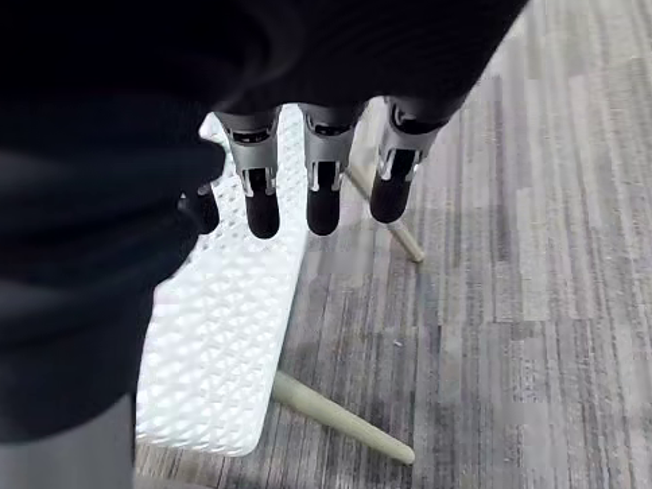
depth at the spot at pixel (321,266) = 90.7 cm
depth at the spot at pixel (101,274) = 5.7 cm
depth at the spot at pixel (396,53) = 7.6 cm
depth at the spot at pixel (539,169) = 79.4 cm
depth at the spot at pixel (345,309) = 82.2 cm
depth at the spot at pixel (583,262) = 67.5 cm
